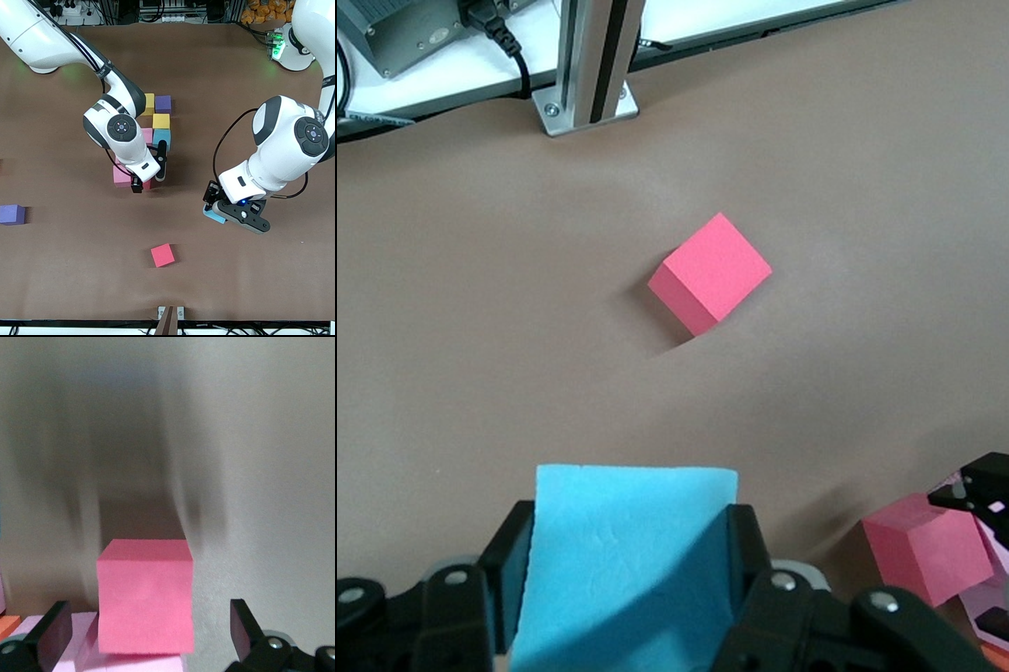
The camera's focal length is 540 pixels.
Input: I want to know how far the light blue block seen at <622, 538> is from the camera. [inches] Digits only.
Output: 5.6
Input: Pixel <418, 522> — depth, in inches? Digits only.
Output: 14.7
Input: Say whether pixel <354, 512> sits closer to the lens than pixel <657, 310> does.
Output: yes
Input: Estimate depth: pixel <705, 289>. [inches] Digits only.
Output: 15.4
Input: If you measured straight from pixel <354, 512> to the light blue block seen at <622, 538> with a ruler, what would you get, in inches? Digits only.
Output: 12.1
Input: Which is the more distant of pixel <581, 650> and pixel <633, 296>?
Output: pixel <633, 296>
Input: Guess how far pixel <530, 467> is from the lens. [inches] Digits only.
Output: 15.6
